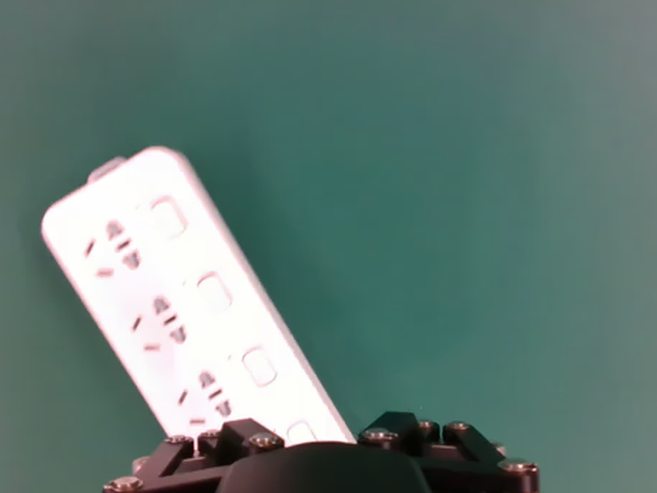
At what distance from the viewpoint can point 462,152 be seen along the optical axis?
33.8 centimetres

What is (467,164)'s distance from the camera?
0.338m

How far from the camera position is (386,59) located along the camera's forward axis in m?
0.335

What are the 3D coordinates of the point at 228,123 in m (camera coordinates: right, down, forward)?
(-0.051, -0.063, 0.337)

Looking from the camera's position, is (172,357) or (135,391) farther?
(135,391)

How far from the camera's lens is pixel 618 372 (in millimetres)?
343

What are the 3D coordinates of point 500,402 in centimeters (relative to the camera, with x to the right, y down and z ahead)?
(9.1, 8.2, 34.4)

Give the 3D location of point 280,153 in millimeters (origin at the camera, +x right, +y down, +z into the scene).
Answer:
(-25, -48, 337)

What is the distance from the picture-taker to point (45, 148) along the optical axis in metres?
0.337

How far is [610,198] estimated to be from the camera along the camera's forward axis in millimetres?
339

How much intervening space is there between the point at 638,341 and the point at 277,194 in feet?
0.668

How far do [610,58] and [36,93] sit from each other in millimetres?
293

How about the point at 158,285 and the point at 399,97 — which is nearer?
the point at 158,285

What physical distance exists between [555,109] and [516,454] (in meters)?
0.181

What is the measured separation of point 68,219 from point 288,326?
0.120 metres

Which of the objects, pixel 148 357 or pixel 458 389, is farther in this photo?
pixel 458 389

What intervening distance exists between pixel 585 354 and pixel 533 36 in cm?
16.6

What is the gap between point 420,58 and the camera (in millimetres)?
335

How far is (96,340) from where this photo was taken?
13.45 inches

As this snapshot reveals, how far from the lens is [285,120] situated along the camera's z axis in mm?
337
